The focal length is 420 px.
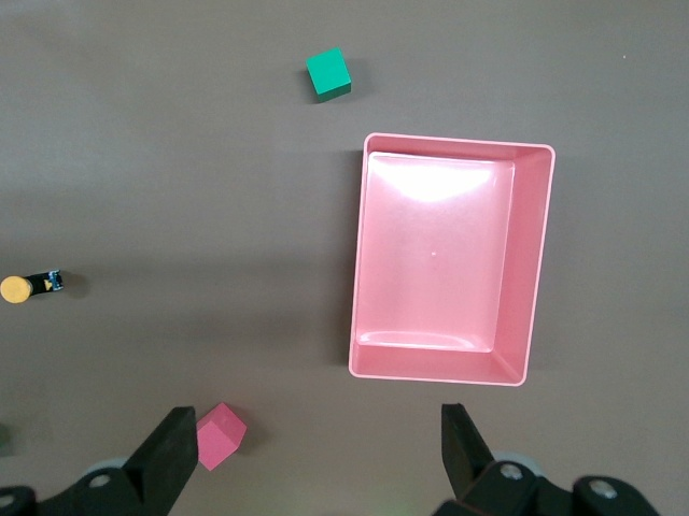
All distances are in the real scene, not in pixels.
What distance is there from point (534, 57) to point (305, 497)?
78.7 centimetres

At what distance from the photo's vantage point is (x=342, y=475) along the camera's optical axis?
0.700m

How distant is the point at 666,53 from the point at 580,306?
0.389 meters

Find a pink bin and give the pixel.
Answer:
(366, 258)

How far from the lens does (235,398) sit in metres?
0.681

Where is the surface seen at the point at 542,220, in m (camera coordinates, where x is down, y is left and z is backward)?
(-0.051, -0.255, -0.542)

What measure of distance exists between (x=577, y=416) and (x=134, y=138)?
0.829 m

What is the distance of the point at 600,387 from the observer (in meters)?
0.672

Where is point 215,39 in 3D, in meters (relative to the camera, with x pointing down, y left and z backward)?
(-0.321, 0.191, -0.600)

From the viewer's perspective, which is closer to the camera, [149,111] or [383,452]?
[149,111]

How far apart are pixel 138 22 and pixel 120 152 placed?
189 mm

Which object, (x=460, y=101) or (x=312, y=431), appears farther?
(x=312, y=431)

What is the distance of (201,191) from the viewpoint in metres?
0.633

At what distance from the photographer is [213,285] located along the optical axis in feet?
2.146

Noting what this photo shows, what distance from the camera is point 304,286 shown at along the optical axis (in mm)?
653

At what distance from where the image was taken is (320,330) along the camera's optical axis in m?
0.663

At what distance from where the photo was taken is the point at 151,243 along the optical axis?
0.645 m
